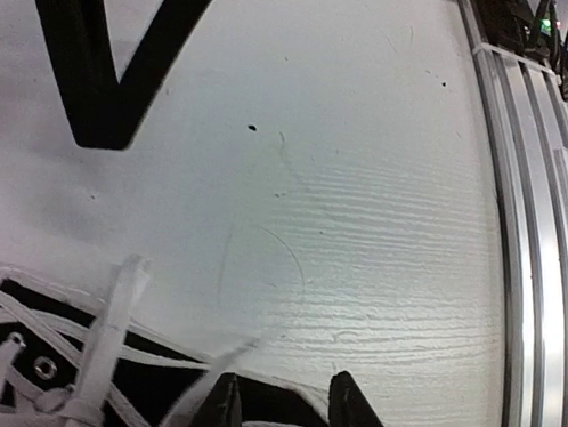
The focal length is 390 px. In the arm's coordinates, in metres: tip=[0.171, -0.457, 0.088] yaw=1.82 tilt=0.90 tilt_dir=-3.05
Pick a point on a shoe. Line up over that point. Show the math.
Shoe: at (49, 383)
Where the gripper would land: (256, 374)
Offset right in the picture ≈ -0.082 m
Offset up in the picture ≈ -0.010 m
Picture right, in the arm's axes = (cos(yaw), sin(yaw)) = (cos(1.82), sin(1.82)) = (-0.247, 0.969)
Picture up, in the arm's axes = (-sin(yaw), cos(yaw)) = (-0.969, -0.247)
Move = offset right · picture right + offset up · picture up = -0.082 · (-0.247, 0.969) + (-0.010) · (-0.969, -0.247) = (0.030, -0.077) m
New position = tip + move = (0.171, -0.457) + (0.030, -0.077) = (0.201, -0.534) m
Length of the move = √(0.030² + (-0.077)²) = 0.083 m
Lined up already (within 0.02 m)? 0.083 ≥ 0.02, so no
